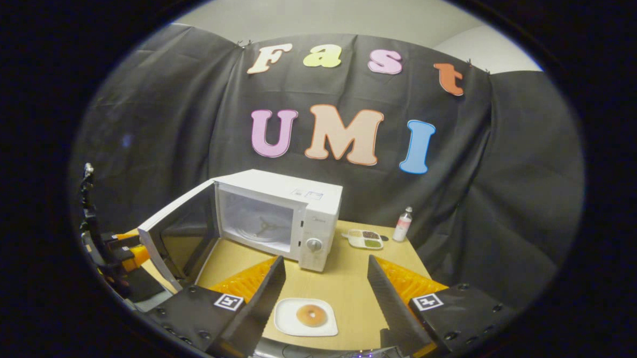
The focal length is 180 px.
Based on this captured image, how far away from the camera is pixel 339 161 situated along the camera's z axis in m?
0.873

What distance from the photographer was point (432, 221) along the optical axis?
84.5 cm

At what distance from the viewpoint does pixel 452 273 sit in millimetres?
686

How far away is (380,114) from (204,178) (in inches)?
42.78

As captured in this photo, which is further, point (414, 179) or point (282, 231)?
point (414, 179)

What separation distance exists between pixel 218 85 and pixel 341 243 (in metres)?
1.191

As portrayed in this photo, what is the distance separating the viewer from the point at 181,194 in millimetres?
890

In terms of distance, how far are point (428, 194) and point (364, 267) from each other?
1.916 feet

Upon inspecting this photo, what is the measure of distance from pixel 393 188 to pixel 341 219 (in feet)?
1.121

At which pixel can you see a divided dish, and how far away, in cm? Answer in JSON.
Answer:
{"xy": [364, 239], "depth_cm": 71.1}

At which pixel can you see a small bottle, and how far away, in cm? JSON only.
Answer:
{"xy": [403, 225], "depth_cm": 71.1}

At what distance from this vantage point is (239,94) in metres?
0.787

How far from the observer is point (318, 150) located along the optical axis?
876mm

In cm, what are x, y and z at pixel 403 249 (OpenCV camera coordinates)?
(38.1, 36.2, 65.3)

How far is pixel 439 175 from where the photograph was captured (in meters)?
0.779

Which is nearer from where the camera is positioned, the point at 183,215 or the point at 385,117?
the point at 183,215

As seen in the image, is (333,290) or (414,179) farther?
(414,179)

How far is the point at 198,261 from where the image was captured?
394 millimetres

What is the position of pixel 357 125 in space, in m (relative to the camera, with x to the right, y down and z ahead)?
(0.196, -0.307, 0.825)
